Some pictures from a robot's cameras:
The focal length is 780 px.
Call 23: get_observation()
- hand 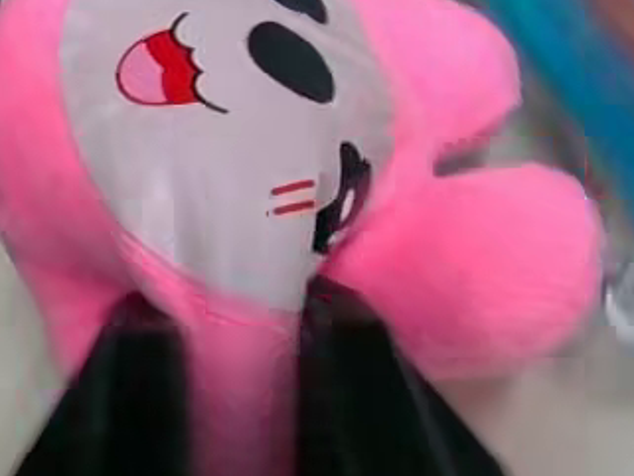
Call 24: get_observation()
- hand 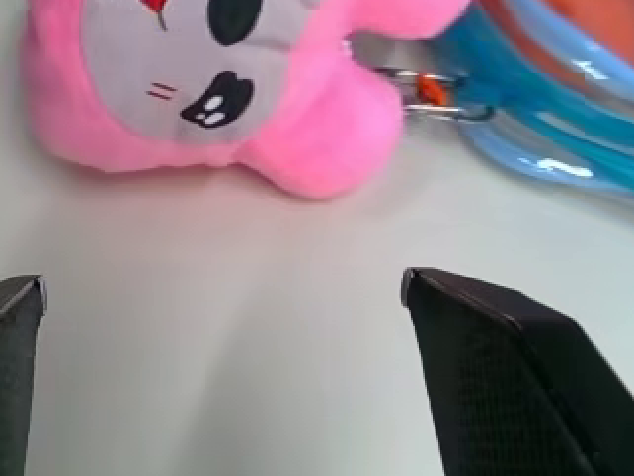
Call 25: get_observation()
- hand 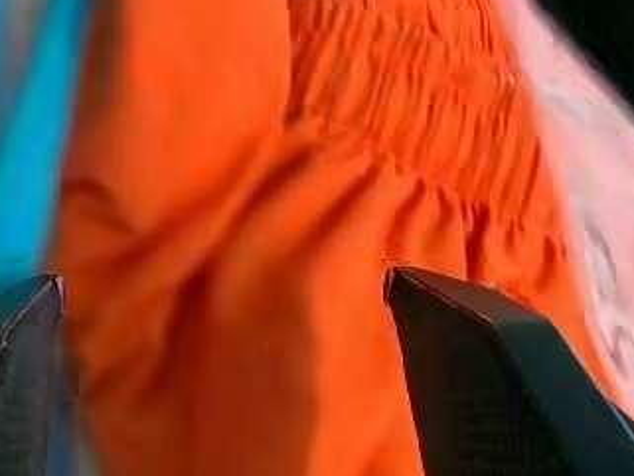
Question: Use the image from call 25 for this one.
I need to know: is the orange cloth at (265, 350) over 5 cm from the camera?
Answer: yep

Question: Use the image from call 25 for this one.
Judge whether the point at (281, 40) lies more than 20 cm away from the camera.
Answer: nope

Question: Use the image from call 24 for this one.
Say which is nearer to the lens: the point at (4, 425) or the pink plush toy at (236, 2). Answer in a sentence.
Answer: Out of the point at (4, 425) and the pink plush toy at (236, 2), closest to the camera is the point at (4, 425).

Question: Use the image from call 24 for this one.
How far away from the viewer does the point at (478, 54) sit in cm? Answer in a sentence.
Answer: The point at (478, 54) appears at a camera distance of 20.2 cm.

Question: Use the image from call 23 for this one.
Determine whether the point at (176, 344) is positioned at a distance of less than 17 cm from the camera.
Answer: yep

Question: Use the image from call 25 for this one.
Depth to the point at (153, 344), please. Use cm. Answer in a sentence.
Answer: The camera's distance to the point at (153, 344) comes out to 10.4 cm.

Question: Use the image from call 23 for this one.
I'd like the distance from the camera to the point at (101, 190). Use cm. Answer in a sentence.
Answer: The camera is separated from the point at (101, 190) by 8.4 cm.

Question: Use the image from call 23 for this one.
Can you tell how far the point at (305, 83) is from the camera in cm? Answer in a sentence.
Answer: The distance from the camera to the point at (305, 83) is 10.1 cm.

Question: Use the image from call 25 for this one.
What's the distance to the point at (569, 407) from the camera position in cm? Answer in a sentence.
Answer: The depth at the point at (569, 407) is 7.0 cm.

